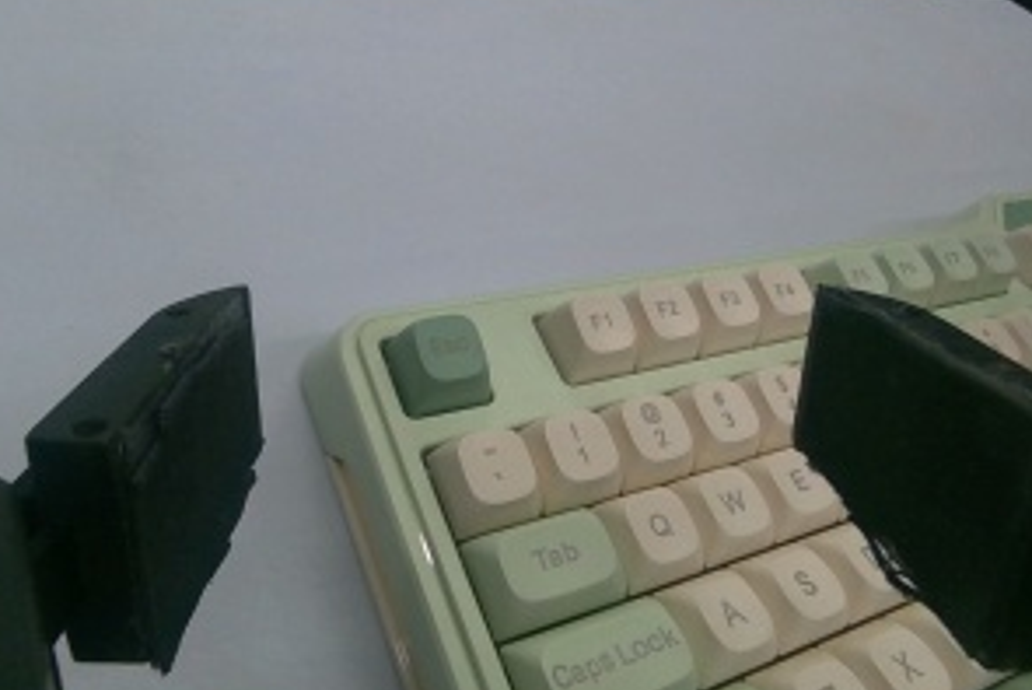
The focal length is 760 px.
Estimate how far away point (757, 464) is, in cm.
16.1
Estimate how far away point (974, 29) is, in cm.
47.5
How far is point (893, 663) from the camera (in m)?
0.14
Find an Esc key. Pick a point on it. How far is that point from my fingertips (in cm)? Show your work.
Where the fingertips would meet: pixel (518, 335), depth: about 11.2 cm
Esc key: pixel (442, 362), depth: about 15.2 cm
Ahead = object depth - fingertip depth = 15.2 - 11.2 = 4.0 cm
Right of the fingertips: about -1.2 cm
Down from the fingertips: about 0.6 cm
Total distance = sqrt(ahead^2 + right^2 + down^2) = sqrt(4.0^2 + (-1.2)^2 + 0.6^2) = 4.2 cm
